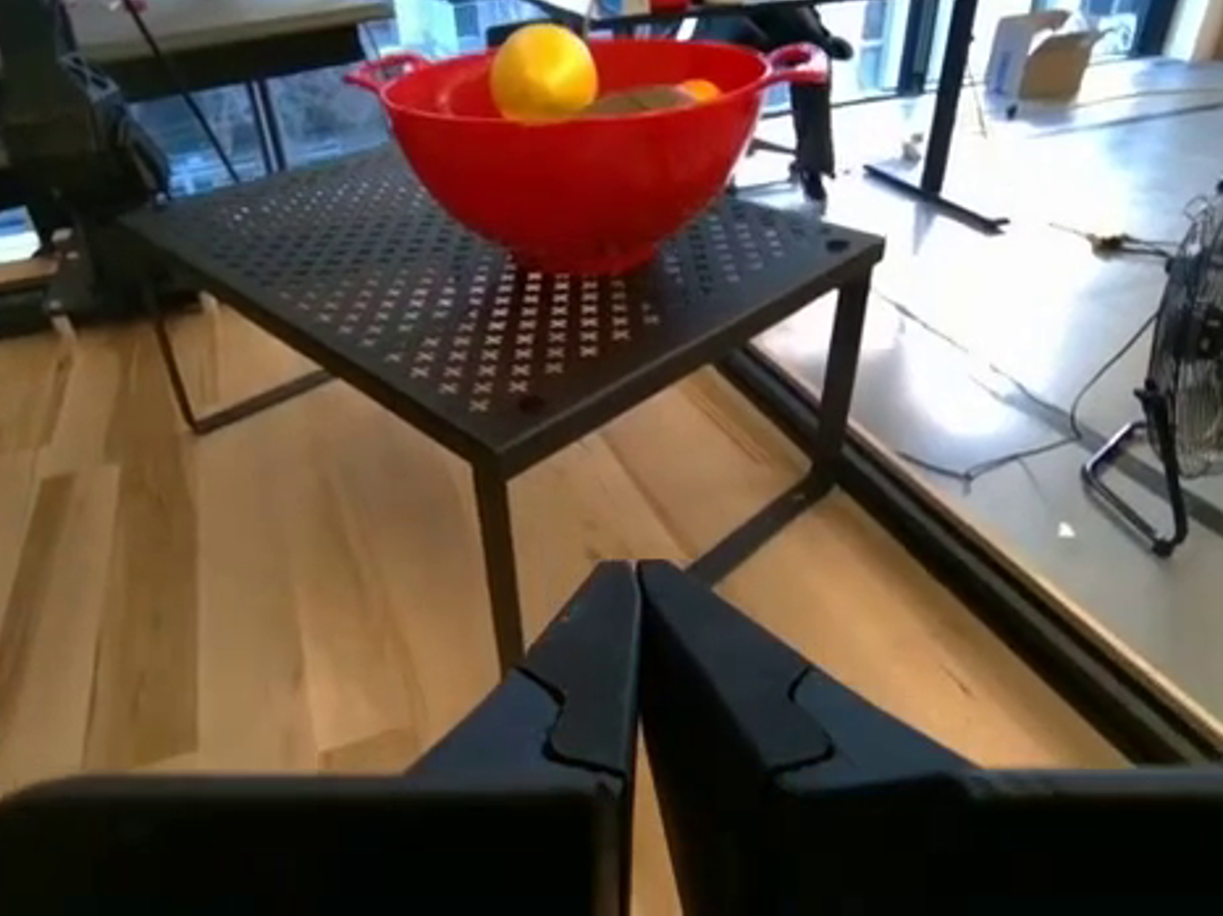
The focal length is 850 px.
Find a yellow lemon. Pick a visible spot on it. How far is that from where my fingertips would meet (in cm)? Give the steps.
Where the fingertips would meet: at (648, 588), depth ≈ 10.9 cm
Yellow lemon: at (544, 80), depth ≈ 32.8 cm
Ahead = object depth − fingertip depth = 32.8 − 10.9 = 21.9 cm
Right of the fingertips ≈ -1.9 cm
Down from the fingertips ≈ -15.9 cm
Straight-line distance = √(ahead² + right² + down²) = √(21.9² + (-1.9)² + (-15.9)²) = 27.1 cm
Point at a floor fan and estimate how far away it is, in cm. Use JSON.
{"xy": [1211, 395], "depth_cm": 155.3}
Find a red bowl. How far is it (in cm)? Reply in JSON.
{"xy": [576, 190], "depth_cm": 29.2}
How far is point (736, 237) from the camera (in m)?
0.373
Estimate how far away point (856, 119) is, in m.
3.858
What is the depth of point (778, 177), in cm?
347.3
